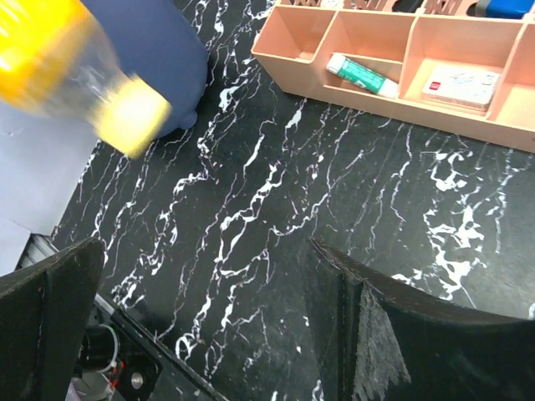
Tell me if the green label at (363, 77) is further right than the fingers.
Yes
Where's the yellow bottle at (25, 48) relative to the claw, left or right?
left
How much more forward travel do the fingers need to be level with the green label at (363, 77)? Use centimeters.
25.4
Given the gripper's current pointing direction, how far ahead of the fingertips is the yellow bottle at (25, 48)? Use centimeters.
5.2
